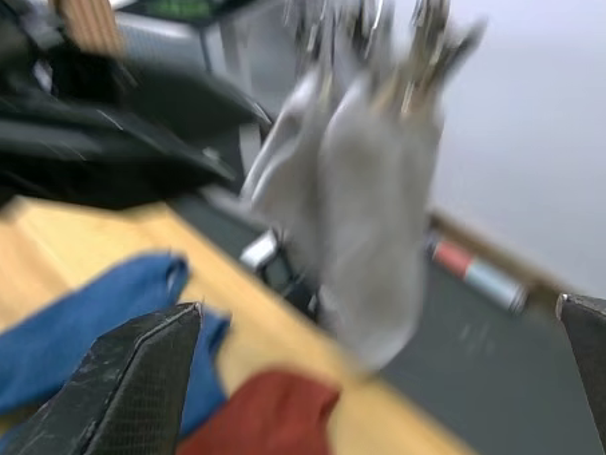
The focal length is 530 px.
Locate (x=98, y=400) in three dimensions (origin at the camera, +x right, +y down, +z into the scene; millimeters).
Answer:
(-26, 22, 66)

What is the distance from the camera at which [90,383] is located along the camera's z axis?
7.0 cm

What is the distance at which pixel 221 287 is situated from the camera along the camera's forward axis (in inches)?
15.06

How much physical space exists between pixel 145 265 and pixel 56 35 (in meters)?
0.25

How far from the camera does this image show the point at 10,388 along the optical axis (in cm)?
32.1

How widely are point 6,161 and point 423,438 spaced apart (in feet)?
0.81

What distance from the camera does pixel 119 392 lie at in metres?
0.07

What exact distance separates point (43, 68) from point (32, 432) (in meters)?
0.12

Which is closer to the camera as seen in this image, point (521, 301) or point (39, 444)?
point (39, 444)

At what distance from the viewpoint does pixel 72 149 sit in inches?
5.03

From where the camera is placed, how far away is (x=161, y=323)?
0.287 ft

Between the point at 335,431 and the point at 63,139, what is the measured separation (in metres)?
0.22

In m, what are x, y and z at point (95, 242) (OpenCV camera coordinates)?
(-0.169, 0.013, 0.438)

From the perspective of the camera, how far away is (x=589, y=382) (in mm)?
89

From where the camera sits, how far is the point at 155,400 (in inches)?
3.08

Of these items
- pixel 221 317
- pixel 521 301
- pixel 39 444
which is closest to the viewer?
pixel 39 444

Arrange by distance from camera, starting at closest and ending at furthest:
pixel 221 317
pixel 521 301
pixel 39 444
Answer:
pixel 39 444 < pixel 221 317 < pixel 521 301

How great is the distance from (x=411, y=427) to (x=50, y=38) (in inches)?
10.00

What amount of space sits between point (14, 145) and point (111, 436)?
0.288ft

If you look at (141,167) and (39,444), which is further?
(141,167)

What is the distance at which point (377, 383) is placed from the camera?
31.3 centimetres

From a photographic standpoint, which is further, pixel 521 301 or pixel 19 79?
pixel 521 301

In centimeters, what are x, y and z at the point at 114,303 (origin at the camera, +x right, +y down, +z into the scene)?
(-12.9, 5.2, 36.5)
